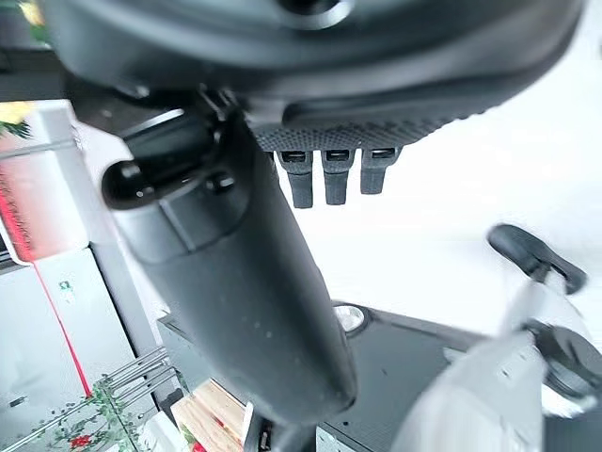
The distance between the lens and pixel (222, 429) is 819 mm.
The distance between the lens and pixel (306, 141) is 84 mm.
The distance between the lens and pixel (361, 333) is 850 mm.
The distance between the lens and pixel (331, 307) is 83 mm.
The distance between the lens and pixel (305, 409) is 79 mm.
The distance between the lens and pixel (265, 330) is 66 mm.
